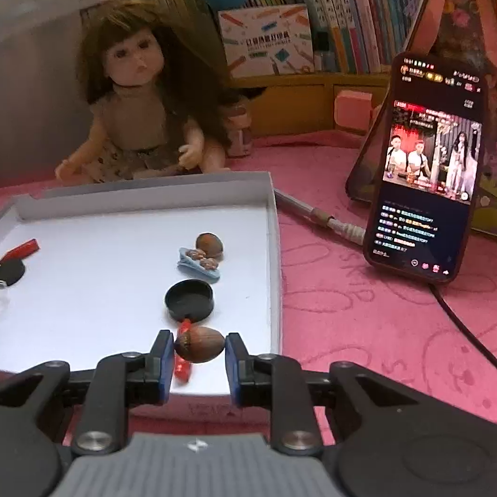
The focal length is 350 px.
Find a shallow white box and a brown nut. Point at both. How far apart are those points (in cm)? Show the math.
Shallow white box: pixel (88, 298), depth ≈ 27.4 cm
Brown nut: pixel (208, 242), depth ≈ 28.2 cm
Offset across the image ≈ 10.7 cm
Depth offset = 28.2 − 27.4 = 0.8 cm
Straight-line distance = √(offset across the image² + depth offset²) = √(10.7² + 0.8²) = 10.7 cm
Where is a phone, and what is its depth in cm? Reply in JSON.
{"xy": [432, 162], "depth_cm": 20.7}
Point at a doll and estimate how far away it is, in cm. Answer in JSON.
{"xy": [154, 93], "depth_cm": 37.1}
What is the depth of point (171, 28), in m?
0.334
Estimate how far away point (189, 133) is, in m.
0.379
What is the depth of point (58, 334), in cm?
24.8
